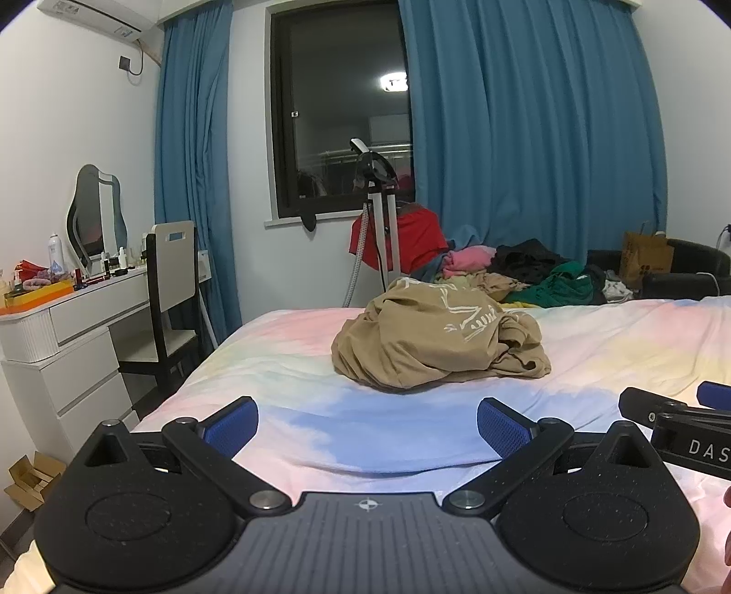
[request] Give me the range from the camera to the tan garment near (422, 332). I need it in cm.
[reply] 46.8 cm
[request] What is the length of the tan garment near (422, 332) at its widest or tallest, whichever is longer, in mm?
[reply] 313 mm
